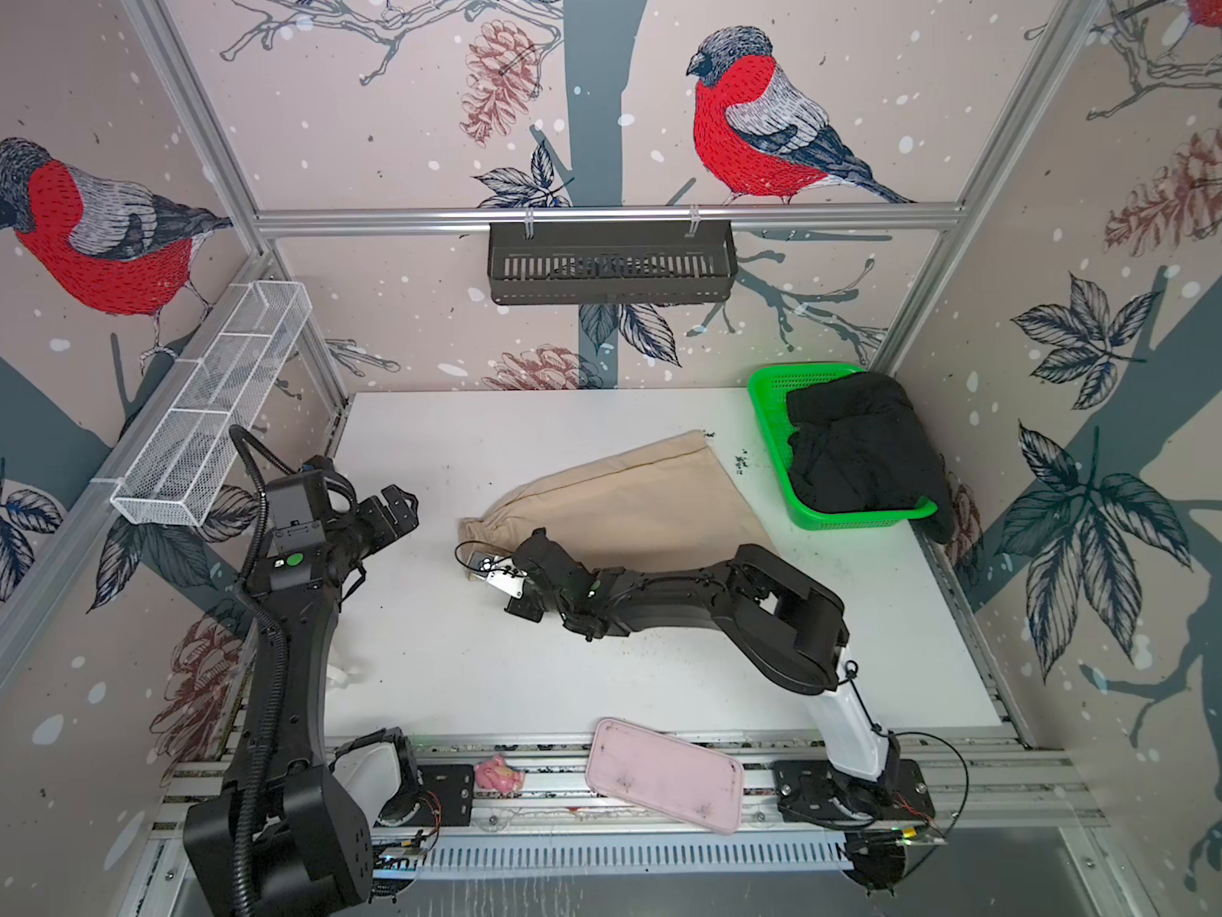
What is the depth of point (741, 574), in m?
0.567
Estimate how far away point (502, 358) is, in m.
1.204
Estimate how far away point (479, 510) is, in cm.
104.4
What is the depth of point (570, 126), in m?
0.868
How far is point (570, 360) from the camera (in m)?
1.214
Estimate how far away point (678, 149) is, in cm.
89.2
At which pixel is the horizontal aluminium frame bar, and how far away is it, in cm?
(512, 220), 91.9 cm
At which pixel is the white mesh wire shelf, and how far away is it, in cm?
(178, 474), 71.1 cm
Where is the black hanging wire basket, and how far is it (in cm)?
(553, 262), 95.3 cm
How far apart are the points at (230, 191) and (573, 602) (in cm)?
83.0
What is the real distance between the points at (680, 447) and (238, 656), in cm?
86.7
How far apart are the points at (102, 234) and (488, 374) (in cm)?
68.5
